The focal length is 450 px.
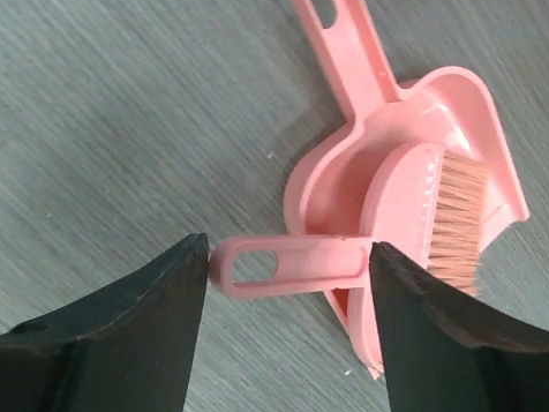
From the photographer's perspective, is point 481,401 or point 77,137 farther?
point 77,137

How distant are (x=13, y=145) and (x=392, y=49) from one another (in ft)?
0.629

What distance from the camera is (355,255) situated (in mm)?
180

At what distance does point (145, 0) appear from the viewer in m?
0.199

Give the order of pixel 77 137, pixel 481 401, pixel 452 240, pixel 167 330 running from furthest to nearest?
pixel 452 240 → pixel 77 137 → pixel 167 330 → pixel 481 401

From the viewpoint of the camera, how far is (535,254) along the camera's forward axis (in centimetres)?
29.5

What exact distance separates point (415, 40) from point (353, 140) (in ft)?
0.290

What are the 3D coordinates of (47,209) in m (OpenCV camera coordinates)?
(-0.094, 0.001, 0.191)

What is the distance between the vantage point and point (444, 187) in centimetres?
23.9

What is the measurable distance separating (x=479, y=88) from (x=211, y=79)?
0.141m

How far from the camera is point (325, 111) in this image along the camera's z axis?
0.233 m

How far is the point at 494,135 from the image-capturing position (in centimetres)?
25.2

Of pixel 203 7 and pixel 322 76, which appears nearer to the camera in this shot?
pixel 203 7

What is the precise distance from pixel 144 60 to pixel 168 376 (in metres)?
0.144

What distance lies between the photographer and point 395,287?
0.110 m

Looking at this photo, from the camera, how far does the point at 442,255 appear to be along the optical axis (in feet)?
0.801

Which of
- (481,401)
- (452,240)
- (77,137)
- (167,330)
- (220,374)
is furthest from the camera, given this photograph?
(452,240)

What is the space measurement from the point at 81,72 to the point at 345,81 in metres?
0.114

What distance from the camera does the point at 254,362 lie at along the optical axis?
22.8cm

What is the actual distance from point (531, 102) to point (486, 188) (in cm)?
7.3

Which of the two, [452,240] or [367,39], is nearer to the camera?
[367,39]

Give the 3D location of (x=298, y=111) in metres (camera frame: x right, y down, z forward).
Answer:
(0.012, -0.048, 0.228)

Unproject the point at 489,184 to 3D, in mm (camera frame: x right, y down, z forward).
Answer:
(132, -13, 270)
